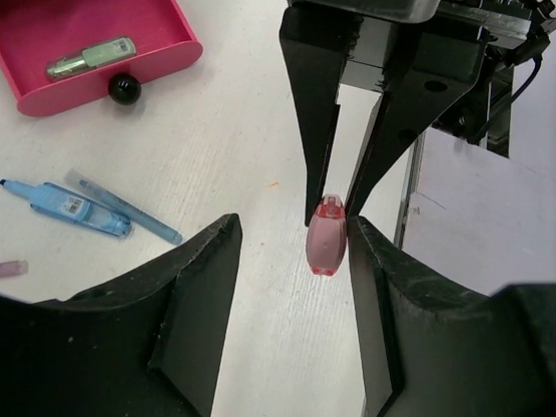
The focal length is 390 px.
Prompt: does the gripper need to shift right to line up with the stubby light-blue plastic pen at column 50, row 200
Response: Nope

Prompt: Distance from the jaw tips to the stubby light-blue plastic pen at column 50, row 200 along the approach axis (centimeters)?
Response: 12.0 centimeters

Prompt: fingertips to the pink plastic drawer at column 50, row 16, forward component along the tool axis only (centimeters)?
Response: 29.7 centimeters

Prompt: How much more must the gripper move forward for its fingers to be level with the plain purple pen at column 17, row 267 (centimeters)?
Response: 6.6 centimeters

Prompt: distance camera the pink clip at column 327, row 231
Measure in centimeters.
Response: 14.4 centimeters

